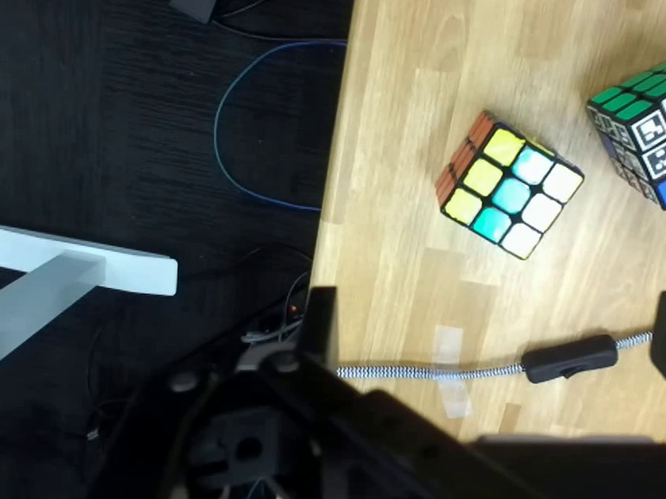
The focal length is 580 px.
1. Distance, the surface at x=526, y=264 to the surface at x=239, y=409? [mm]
283 millimeters
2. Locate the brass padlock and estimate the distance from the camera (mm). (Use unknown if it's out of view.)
unknown
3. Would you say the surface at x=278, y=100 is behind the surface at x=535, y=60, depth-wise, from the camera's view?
Yep
